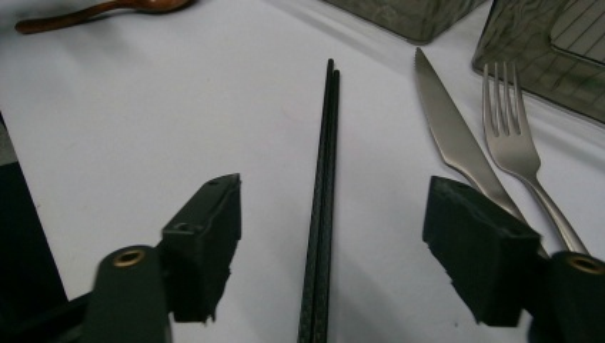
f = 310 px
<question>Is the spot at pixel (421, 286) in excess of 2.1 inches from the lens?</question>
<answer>Yes.</answer>
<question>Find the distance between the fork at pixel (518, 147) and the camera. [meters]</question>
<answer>0.164 meters.</answer>
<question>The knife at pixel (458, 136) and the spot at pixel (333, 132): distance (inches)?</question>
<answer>2.7 inches.</answer>
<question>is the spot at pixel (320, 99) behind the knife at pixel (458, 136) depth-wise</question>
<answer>Yes.</answer>
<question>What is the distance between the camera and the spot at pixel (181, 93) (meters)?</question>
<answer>0.225 meters.</answer>
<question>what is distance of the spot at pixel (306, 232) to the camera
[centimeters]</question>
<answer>15.2 centimeters.</answer>
